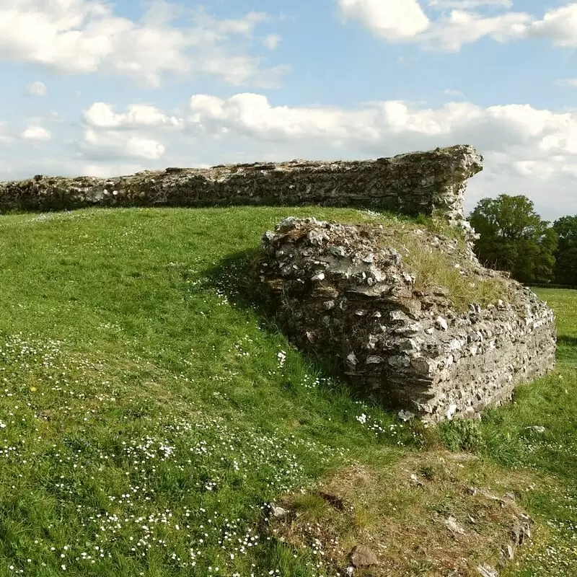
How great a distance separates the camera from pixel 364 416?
9.52 meters

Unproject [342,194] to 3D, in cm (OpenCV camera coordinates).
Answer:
(215, -372, 2105)

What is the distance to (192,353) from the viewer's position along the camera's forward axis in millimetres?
10133

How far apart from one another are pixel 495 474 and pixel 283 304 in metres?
5.35

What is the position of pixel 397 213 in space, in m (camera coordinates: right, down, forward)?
(4.09, -2.82, 19.95)

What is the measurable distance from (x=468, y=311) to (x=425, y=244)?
337 centimetres

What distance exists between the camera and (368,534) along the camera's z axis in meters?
6.70

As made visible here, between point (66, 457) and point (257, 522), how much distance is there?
8.51 feet

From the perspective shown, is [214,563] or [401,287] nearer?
[214,563]

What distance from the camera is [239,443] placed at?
7961 mm

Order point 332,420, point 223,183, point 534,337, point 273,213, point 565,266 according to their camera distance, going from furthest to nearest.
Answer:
point 565,266
point 223,183
point 273,213
point 534,337
point 332,420

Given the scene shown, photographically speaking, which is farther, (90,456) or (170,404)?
(170,404)

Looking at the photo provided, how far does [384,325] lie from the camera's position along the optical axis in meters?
10.3

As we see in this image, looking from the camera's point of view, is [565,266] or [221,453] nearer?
[221,453]

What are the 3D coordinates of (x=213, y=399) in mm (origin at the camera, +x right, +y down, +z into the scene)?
(-1258, 1866, 8977)

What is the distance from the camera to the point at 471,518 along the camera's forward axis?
24.3ft

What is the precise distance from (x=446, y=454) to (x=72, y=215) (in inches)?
624

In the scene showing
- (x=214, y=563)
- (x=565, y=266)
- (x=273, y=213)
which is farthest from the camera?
(x=565, y=266)

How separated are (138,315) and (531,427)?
857cm

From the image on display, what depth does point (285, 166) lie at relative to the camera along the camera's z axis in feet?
73.4

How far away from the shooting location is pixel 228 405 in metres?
8.93

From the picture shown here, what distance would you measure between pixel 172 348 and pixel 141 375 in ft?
4.22

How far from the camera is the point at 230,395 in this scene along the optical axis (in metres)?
9.15
